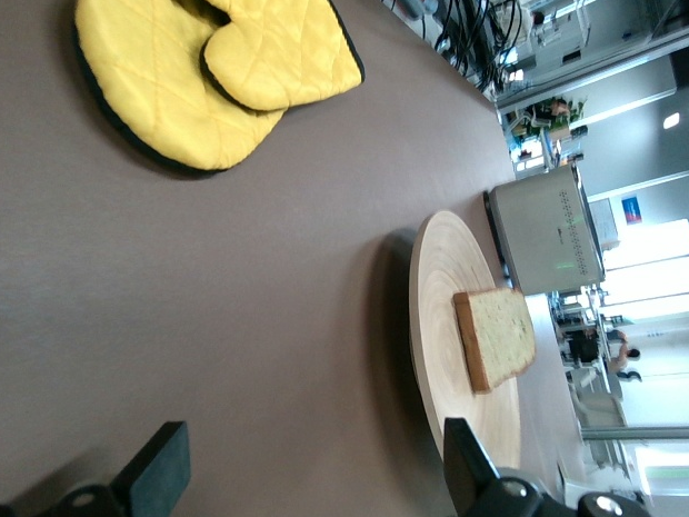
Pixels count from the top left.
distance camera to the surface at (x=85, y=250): 16.7 cm
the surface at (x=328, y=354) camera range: 29.0 cm
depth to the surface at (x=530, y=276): 89.0 cm
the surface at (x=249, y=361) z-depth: 22.7 cm
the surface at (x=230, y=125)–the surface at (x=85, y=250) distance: 10.2 cm
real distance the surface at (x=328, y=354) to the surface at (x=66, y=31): 22.1 cm
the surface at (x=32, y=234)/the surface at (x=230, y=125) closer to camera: the surface at (x=32, y=234)
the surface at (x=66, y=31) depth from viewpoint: 18.2 cm
